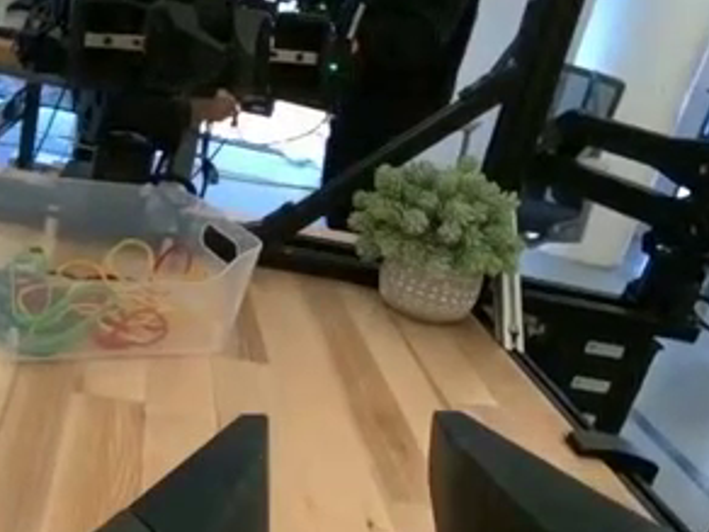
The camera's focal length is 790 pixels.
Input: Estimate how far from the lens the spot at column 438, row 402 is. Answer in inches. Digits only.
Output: 22.8
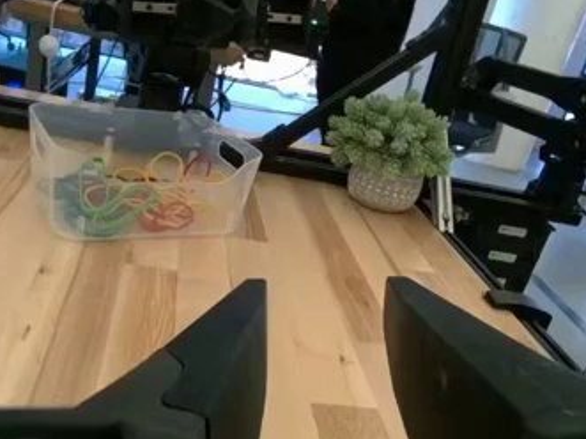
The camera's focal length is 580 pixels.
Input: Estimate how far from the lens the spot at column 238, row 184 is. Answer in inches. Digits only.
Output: 21.7
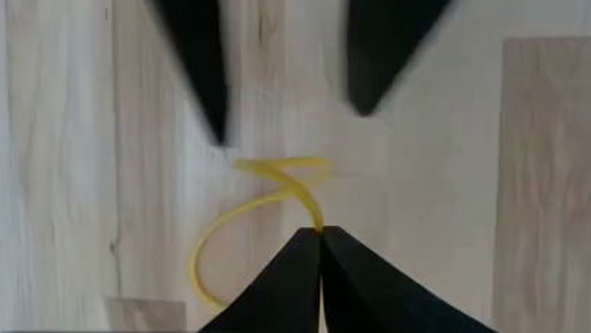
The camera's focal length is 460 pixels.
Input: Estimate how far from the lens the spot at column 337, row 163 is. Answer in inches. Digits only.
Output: 7.7
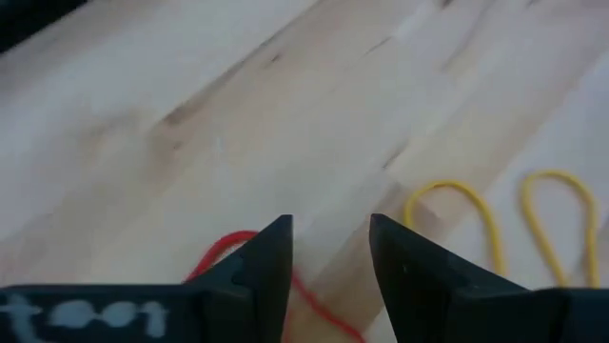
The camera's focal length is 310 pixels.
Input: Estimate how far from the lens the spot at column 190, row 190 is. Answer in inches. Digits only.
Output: 5.4
